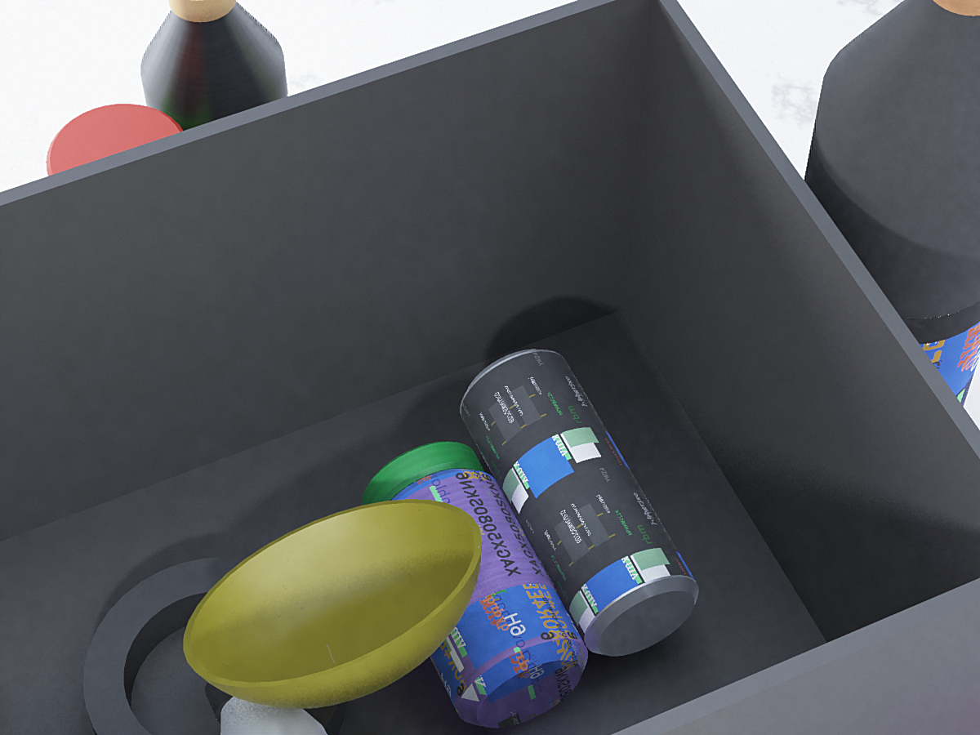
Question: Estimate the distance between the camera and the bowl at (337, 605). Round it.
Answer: approximately 90 centimeters

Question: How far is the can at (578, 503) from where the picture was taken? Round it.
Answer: approximately 91 centimeters

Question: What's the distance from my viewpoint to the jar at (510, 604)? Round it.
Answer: approximately 89 centimeters

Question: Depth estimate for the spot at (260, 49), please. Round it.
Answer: approximately 96 centimeters

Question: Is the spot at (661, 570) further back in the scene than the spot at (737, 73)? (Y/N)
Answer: N

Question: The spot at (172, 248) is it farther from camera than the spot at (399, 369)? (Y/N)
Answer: N

